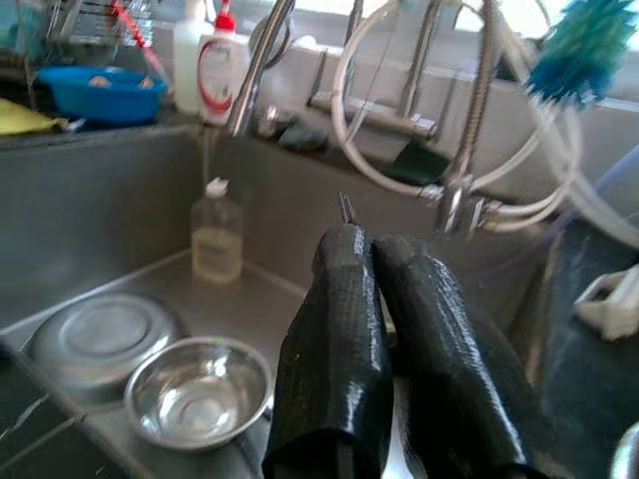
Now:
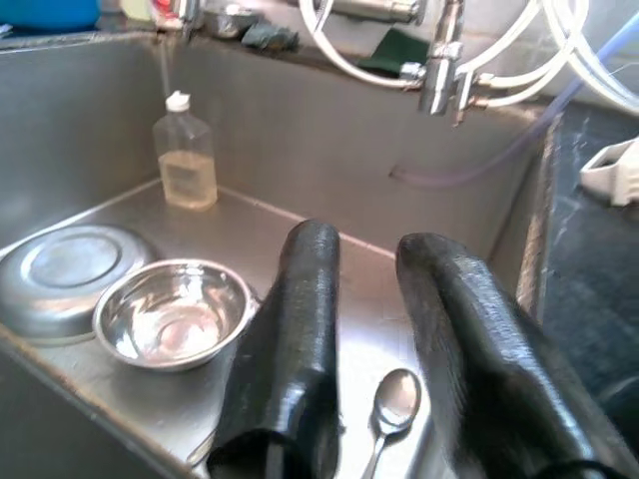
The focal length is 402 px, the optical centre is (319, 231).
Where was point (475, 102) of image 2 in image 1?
[484, 226]
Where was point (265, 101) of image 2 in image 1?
[294, 192]
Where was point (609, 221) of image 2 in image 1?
[600, 354]
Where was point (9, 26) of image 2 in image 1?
[84, 120]
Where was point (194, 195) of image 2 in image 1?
[219, 268]
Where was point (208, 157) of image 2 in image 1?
[237, 235]
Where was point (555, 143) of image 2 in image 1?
[556, 263]
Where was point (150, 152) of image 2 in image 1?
[184, 228]
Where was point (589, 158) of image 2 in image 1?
[585, 286]
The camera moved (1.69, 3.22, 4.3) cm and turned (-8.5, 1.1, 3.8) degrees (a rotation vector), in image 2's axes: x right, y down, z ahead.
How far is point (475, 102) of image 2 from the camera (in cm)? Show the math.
In image 1: (484, 226)
Lens distortion: small
Without the rotation = (484, 226) rotated by (8.5, -1.1, -3.8) degrees = (475, 155)
Disparity in y = 155 − 102 = 53 px
Pixels from centre = 155 − 231 = -76 px
Depth = (focal length × move down − pixels from centre × move ahead) ÷ disparity = (402 × 3.22 − (-76) × 4.3) ÷ 53 = (1294.44 − (-326.8)) ÷ 53 = 1621.24 ÷ 53 = 30.6 cm
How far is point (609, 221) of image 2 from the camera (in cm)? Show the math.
In image 1: (600, 354)
Lens distortion: small
Without the rotation = (600, 354) rotated by (8.5, -1.1, -3.8) degrees = (586, 272)
Disparity in y = 272 − 221 = 51 px
Pixels from centre = 272 − 231 = 41 px
Depth = (focal length × move down − pixels from centre × move ahead) ÷ disparity = (402 × 3.22 − 41 × 4.3) ÷ 51 = (1294.44 − 176.3) ÷ 51 = 1118.14 ÷ 51 = 21.9 cm
